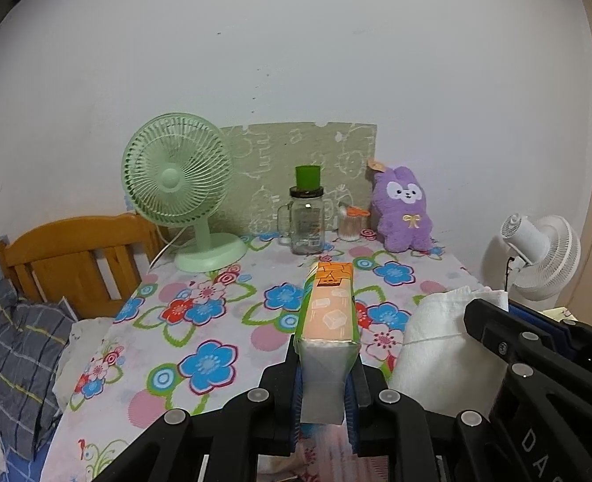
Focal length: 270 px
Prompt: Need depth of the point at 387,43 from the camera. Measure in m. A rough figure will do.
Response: Roughly 0.54 m

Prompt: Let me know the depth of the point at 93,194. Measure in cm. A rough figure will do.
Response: Roughly 65 cm

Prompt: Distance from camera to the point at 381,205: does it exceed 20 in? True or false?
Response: True

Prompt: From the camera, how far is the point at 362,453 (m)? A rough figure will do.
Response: Roughly 0.06 m

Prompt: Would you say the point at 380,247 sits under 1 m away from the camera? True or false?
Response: True

